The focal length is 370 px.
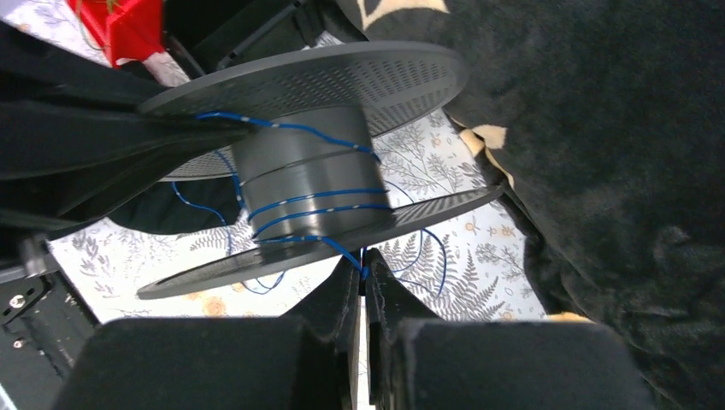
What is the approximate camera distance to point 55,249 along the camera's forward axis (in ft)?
1.481

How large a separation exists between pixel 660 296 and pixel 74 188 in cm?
36.9

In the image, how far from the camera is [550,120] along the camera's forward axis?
0.933 feet

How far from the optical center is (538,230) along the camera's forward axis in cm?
40.0

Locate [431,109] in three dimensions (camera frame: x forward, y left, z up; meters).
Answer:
(0.248, -0.044, 0.067)

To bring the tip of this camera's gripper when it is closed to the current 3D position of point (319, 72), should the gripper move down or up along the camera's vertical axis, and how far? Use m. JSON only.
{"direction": "up", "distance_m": 0.068}

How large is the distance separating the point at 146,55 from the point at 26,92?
452 mm

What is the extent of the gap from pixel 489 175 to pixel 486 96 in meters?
0.119

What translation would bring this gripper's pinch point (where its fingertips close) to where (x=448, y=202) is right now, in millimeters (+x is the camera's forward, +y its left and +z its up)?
(1, -34, 21)

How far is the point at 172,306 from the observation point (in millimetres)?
431

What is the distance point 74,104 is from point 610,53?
29.1 cm

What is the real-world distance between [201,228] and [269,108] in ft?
1.049

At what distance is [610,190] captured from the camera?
0.908 feet

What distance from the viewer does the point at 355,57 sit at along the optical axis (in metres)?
0.129

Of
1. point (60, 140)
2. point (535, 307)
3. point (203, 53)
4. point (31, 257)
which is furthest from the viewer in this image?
point (203, 53)

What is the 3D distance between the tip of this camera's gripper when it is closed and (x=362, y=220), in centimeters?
3.6

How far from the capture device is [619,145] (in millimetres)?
260

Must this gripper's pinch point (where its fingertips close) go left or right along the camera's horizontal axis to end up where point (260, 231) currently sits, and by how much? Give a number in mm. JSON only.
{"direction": "left", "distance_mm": 53}

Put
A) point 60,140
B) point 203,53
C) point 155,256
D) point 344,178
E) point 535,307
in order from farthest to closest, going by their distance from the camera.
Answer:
point 203,53 → point 155,256 → point 535,307 → point 344,178 → point 60,140

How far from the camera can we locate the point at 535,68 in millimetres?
275

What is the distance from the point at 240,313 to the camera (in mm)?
426

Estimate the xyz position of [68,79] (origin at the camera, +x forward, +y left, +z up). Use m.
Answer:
(0.109, 0.088, 0.039)

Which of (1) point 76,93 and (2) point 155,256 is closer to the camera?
(1) point 76,93

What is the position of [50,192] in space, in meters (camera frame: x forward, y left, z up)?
(0.128, 0.110, 0.006)

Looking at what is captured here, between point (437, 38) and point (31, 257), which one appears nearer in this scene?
point (31, 257)

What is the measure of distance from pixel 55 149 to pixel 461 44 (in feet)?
0.969
